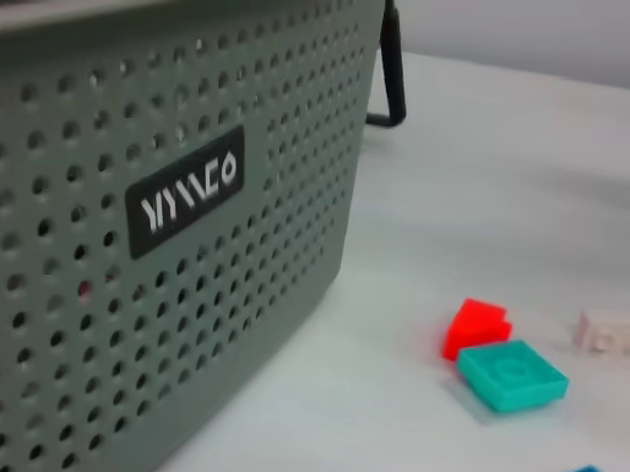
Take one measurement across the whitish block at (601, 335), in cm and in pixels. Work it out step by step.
Actual size ≈ 2.0 cm
Opposite edges: (600, 353), (604, 311)
Apparent size = sqrt((604 - 600)^2 + (353 - 311)^2) = 42 px
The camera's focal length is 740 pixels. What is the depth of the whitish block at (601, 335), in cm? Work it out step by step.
Depth = focal length * actual size / apparent size = 740 * 2.0 / 42 = 35.2 cm
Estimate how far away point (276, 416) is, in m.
0.29
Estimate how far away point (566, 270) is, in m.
0.42
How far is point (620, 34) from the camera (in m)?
0.80
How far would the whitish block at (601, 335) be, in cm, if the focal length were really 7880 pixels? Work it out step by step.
Depth = focal length * actual size / apparent size = 7880 * 2.0 / 42 = 375.2 cm
